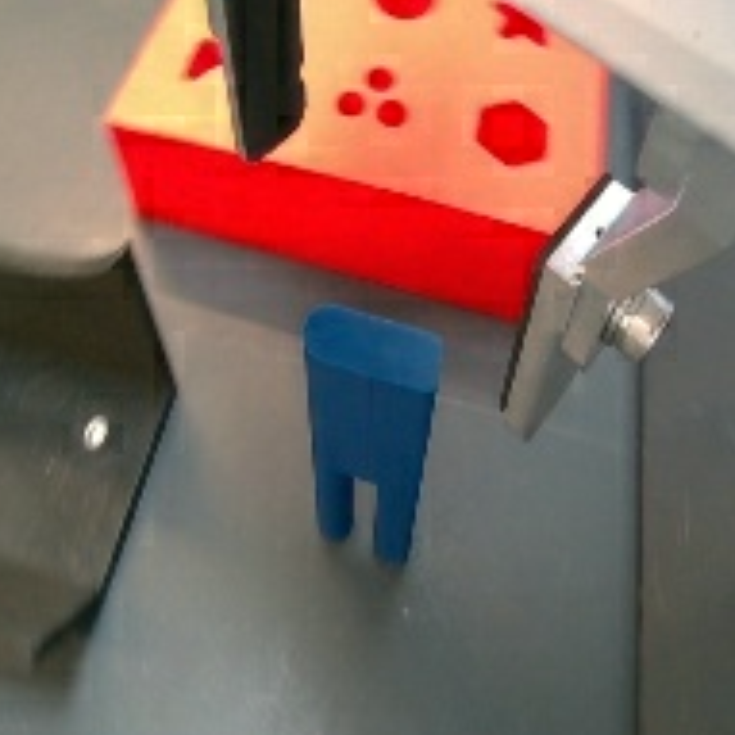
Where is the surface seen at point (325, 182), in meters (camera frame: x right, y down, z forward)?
(-0.019, -0.063, 0.270)

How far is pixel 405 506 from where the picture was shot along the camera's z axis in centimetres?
20.8

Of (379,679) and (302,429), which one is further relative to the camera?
(302,429)

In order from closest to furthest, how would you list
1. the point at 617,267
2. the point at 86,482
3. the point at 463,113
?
1. the point at 617,267
2. the point at 86,482
3. the point at 463,113

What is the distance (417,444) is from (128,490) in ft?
0.44

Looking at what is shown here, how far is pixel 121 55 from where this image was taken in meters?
0.38

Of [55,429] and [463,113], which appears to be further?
[463,113]

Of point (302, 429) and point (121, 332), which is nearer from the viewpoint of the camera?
point (121, 332)

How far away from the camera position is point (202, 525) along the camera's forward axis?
0.821 ft

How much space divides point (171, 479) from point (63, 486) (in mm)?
43

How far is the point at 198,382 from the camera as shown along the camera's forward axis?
279 millimetres

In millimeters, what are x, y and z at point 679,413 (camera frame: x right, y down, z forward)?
(131, 15, 254)

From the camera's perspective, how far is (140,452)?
0.26 metres

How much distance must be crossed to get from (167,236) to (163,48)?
7.1cm

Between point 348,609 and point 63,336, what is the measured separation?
0.15 metres

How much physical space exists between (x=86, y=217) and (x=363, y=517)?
197 mm

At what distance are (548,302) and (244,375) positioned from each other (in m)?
0.19

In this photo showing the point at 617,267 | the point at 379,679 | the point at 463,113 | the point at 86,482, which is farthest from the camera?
the point at 463,113

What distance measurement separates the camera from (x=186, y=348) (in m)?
0.29

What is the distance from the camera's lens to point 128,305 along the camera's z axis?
23.0 centimetres

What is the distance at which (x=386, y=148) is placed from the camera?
0.27m

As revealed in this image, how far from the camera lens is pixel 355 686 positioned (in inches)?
8.87

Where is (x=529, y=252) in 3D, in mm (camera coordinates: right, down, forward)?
(71, -38, 265)
